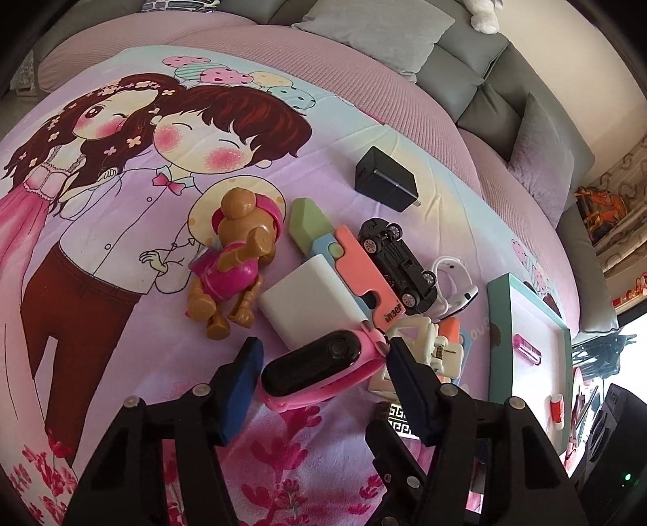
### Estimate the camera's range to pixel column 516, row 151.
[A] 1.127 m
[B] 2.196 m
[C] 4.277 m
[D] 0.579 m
[D]

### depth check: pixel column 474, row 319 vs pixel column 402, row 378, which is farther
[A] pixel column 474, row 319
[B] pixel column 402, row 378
[A]

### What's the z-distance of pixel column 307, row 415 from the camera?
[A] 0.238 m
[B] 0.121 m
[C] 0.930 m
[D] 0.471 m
[B]

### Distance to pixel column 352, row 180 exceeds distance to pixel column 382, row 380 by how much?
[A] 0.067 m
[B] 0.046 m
[A]

